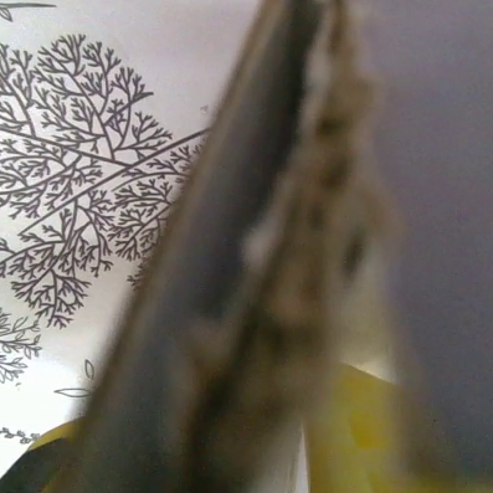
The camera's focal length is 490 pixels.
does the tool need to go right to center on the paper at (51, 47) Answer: No.
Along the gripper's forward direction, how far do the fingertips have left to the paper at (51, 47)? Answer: The gripper's remaining advance to be level with the paper at (51, 47) is 27 millimetres.
